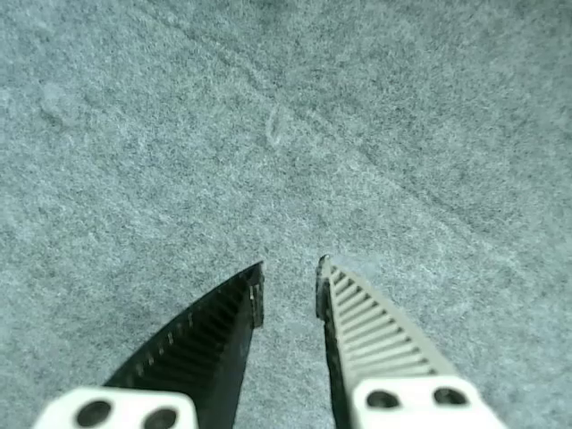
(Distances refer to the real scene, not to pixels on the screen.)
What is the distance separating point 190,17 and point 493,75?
0.130 metres

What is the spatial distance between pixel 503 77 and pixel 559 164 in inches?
1.82

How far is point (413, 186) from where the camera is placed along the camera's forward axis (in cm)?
18.3

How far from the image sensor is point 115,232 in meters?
0.194

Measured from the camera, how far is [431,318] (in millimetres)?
196

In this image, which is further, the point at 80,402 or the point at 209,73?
the point at 209,73

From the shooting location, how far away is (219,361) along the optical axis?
92 mm

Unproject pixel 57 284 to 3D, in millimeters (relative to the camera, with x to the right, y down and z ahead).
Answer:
(-114, 35, 202)

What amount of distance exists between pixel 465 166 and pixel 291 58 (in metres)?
0.090

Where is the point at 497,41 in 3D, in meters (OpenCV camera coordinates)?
(0.088, -0.072, 0.168)

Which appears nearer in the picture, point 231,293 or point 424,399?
point 424,399

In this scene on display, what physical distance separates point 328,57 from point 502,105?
7.7 cm

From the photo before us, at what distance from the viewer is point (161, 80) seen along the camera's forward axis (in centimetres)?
17.7

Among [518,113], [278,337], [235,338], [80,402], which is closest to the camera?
[80,402]

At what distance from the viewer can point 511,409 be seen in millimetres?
205

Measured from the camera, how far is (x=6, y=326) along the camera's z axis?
208 millimetres

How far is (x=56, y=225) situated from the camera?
195 mm

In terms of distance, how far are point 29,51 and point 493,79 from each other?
0.659ft

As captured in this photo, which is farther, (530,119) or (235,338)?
(530,119)

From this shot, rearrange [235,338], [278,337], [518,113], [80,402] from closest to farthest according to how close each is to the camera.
[80,402]
[235,338]
[518,113]
[278,337]

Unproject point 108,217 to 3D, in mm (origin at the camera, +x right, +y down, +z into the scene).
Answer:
(-84, 1, 193)

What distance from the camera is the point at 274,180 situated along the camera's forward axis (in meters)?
0.185

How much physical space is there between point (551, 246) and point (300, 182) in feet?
0.390
